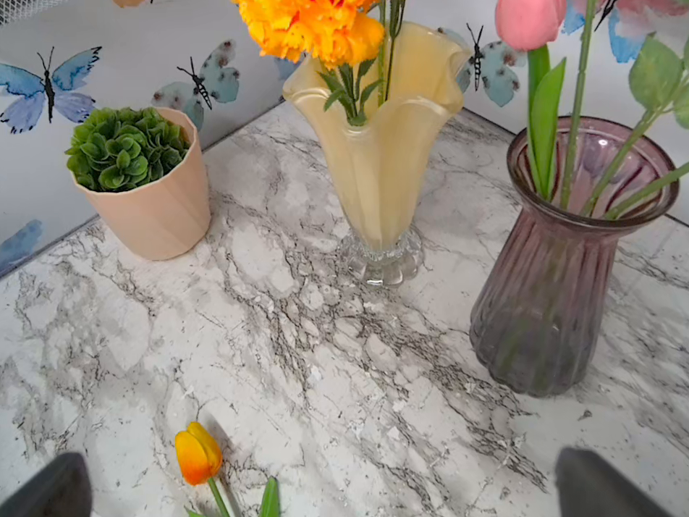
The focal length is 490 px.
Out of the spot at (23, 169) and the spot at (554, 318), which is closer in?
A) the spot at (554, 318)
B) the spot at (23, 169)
A) the spot at (554, 318)
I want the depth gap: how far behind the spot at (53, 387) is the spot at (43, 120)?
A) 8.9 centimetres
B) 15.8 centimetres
A) 8.9 centimetres
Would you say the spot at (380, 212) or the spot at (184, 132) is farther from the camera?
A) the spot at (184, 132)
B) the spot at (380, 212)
A) the spot at (184, 132)
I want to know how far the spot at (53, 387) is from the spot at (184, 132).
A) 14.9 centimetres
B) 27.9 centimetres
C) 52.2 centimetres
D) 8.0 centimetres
B) 27.9 centimetres
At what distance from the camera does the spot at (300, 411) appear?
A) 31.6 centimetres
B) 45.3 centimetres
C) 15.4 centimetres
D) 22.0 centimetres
B) 45.3 centimetres
